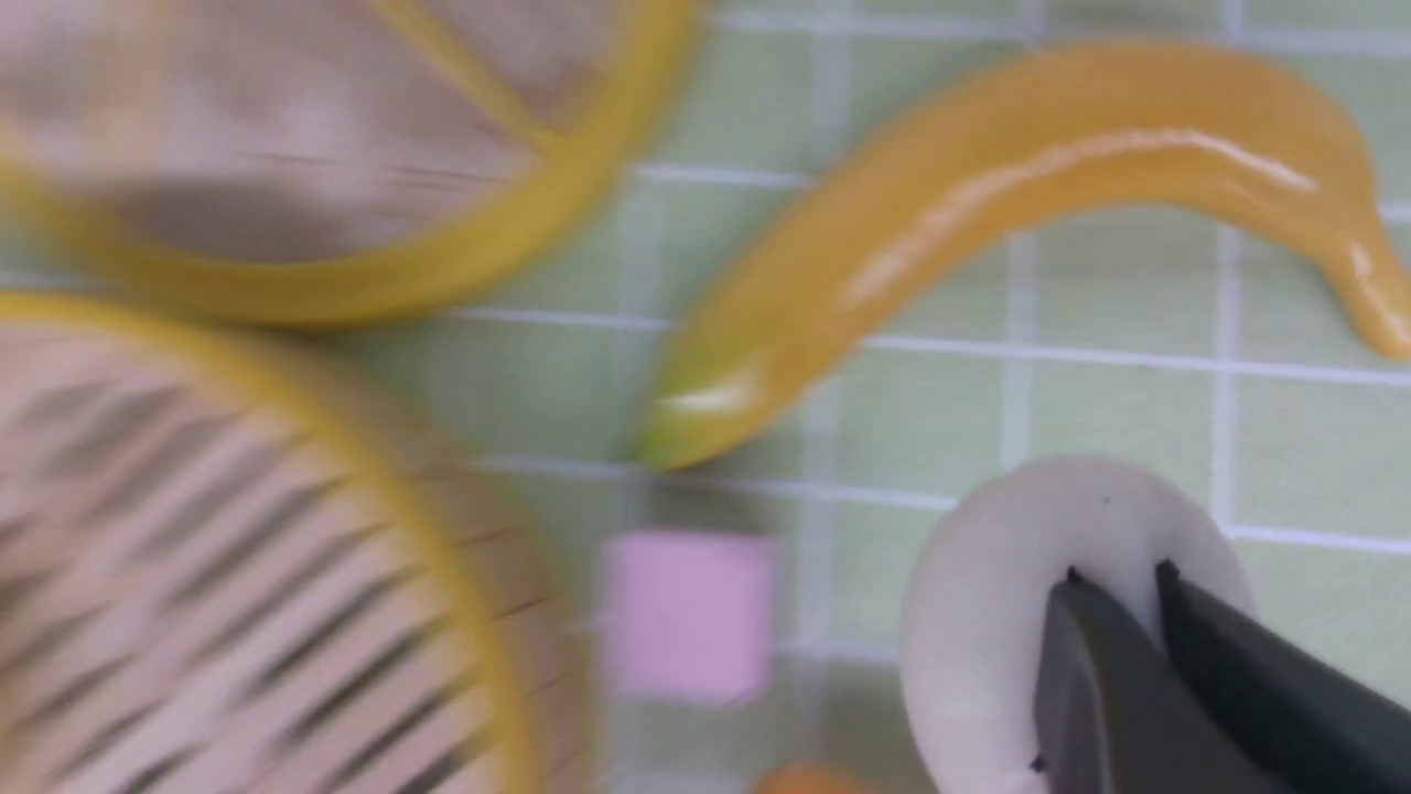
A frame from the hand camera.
**Give me the depth of the banana seen at (1115,122).**
approx. 0.217 m

**I'd like to know the width of the pink cube seen at (688,577).**
approx. 0.038 m

**Give me the range from the camera to the steamer basket seen at (281,626).**
approx. 0.247 m

**What's the distance to the pink cube seen at (688,577) from the camera position?**
approx. 0.226 m

